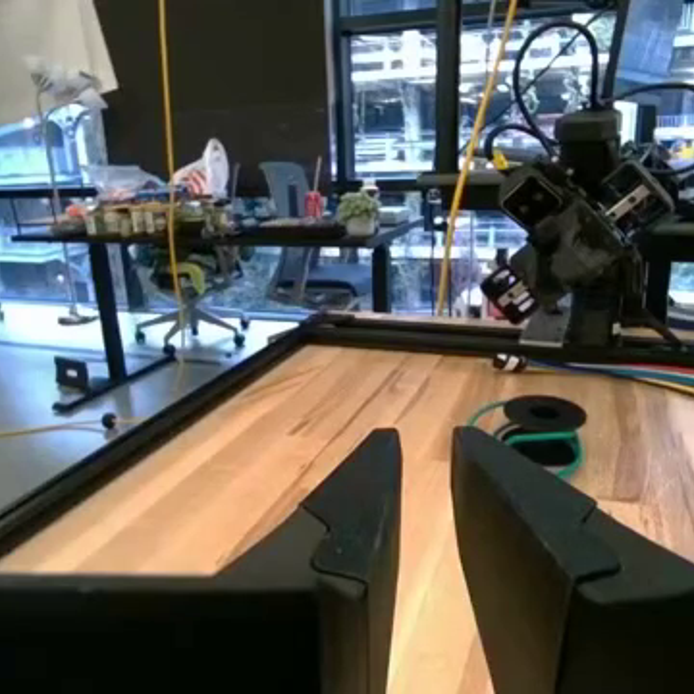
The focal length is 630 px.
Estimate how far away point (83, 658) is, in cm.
3.5
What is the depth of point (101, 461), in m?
0.506
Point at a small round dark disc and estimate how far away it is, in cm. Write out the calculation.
Position in the image: (540, 413)
Edge pixels: (506, 413), (585, 413)
Span in pixels = 585 - 506 = 79 px
True span ~ 6.4 cm
Distance from the camera = focal length * true span / span in pixels = 630 * 6.4 / 79 = 51.0 cm
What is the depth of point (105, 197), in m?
2.548
